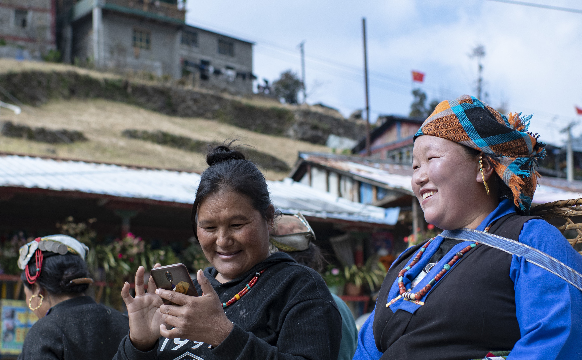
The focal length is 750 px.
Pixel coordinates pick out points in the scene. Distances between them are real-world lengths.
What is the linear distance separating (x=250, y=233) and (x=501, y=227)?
27.5 inches

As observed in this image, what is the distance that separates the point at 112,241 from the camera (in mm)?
9496

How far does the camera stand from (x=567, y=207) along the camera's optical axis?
2014 millimetres

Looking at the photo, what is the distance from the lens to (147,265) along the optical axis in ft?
30.6

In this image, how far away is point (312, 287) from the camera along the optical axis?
2107 mm

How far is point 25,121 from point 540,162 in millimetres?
31065

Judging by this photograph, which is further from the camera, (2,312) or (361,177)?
(361,177)

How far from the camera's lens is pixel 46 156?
12309 millimetres

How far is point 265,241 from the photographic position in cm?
223

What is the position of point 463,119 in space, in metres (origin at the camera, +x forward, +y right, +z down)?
(1.96, 0.45, -0.15)

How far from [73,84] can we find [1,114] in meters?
5.39

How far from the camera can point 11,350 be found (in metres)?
8.45

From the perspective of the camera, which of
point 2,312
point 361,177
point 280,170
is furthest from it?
point 280,170

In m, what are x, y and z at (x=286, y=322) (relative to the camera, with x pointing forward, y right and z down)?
(2.03, -0.01, 0.39)

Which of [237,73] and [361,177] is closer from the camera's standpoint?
[361,177]

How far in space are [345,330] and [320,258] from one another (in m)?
0.43

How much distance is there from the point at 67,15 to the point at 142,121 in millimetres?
10985

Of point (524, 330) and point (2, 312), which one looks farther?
point (2, 312)

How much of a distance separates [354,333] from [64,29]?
42.4m

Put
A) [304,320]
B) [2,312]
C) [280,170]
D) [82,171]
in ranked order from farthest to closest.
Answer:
[280,170], [82,171], [2,312], [304,320]

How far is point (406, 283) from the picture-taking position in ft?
6.55

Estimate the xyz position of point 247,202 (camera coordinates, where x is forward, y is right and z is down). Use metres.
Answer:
(2.17, -0.12, 0.07)

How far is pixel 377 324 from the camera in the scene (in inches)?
80.2
